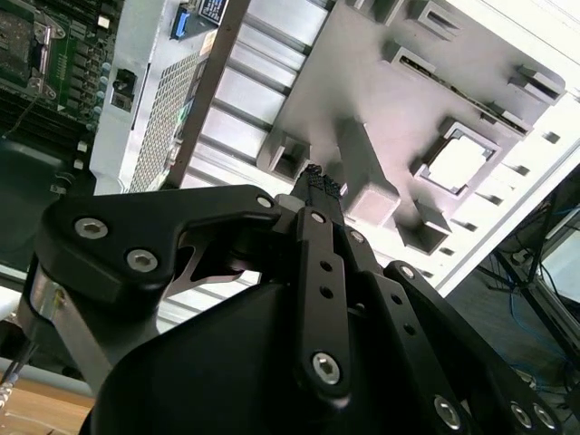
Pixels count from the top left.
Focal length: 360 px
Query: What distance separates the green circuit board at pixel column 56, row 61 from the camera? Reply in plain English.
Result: Estimated at 31 cm.
